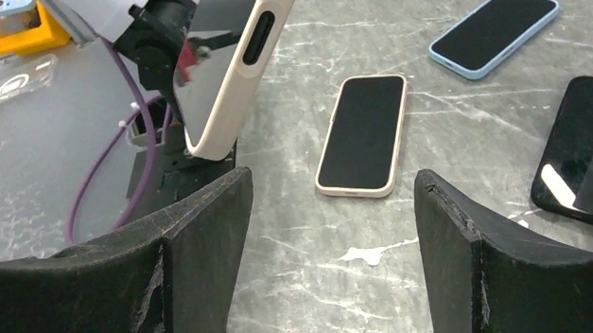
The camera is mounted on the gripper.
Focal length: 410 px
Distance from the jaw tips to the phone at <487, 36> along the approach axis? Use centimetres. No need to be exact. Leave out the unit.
29
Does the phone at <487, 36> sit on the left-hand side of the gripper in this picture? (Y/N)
N
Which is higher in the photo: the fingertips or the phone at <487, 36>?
the phone at <487, 36>
